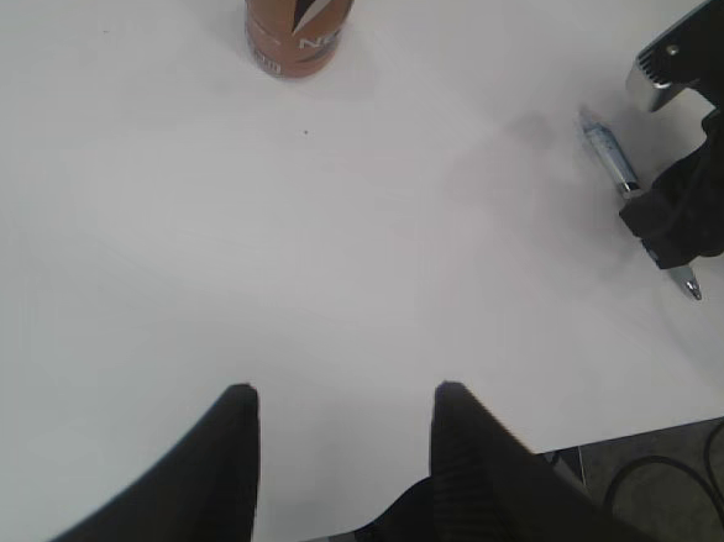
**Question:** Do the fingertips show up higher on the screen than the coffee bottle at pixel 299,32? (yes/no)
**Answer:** no

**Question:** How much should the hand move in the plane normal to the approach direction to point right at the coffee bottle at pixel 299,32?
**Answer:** 2.2 cm to the left; 7.3 cm up

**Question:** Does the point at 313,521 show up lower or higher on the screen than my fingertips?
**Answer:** lower

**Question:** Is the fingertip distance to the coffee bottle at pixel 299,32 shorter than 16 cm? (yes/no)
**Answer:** no

